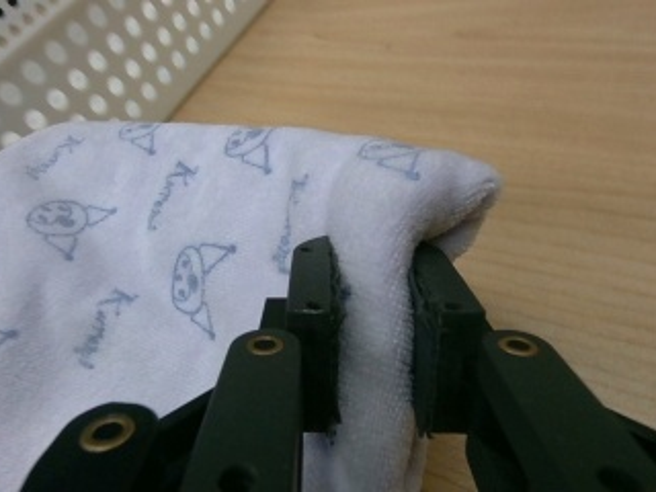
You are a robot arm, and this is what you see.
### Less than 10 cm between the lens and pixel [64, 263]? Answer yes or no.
No

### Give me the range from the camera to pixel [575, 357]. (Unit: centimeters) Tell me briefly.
Approximately 12.8 cm.

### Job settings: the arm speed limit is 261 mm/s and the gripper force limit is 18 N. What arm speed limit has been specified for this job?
The specified arm speed limit is 261 mm/s.

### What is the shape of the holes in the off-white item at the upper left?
The holes are round.

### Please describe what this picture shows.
A black two-fingered gripper holds a folded edge of a pale cloth printed with blue drawings and lettering, on a wood-grain surface near a perforated off-white container.

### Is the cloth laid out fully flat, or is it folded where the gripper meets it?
The cloth is folded over where the gripper meets it.

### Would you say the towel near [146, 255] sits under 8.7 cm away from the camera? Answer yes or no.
No

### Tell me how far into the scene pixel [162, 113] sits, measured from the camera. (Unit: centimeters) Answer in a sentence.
It's roughly 26.3 cm from the lens.

